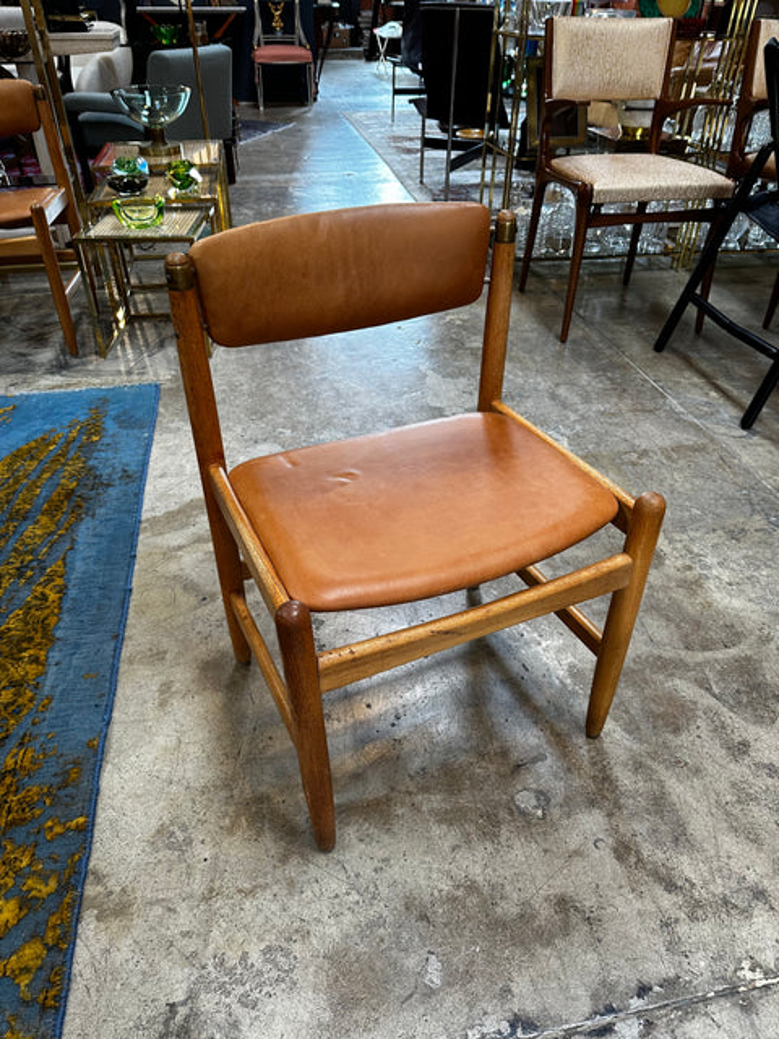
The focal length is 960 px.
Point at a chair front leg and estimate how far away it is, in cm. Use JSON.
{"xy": [309, 719], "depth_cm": 116.7}
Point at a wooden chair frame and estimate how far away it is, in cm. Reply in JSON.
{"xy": [421, 637], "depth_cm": 118.1}
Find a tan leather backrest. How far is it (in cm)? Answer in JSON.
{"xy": [340, 268], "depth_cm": 134.8}
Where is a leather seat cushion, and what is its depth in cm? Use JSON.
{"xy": [416, 508], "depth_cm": 129.1}
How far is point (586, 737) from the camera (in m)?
1.521
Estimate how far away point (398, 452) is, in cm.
141.6
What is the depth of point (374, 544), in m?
1.226
